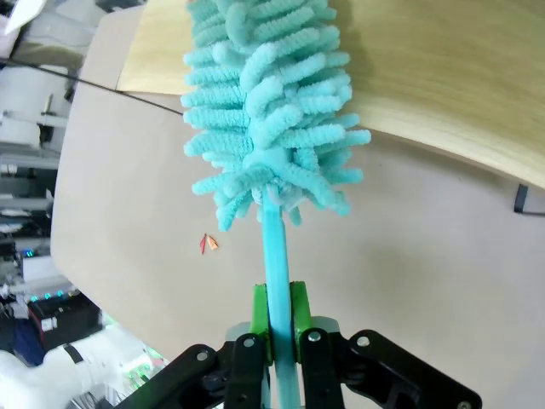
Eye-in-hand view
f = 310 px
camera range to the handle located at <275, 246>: 126 millimeters
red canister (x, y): Red canister not found
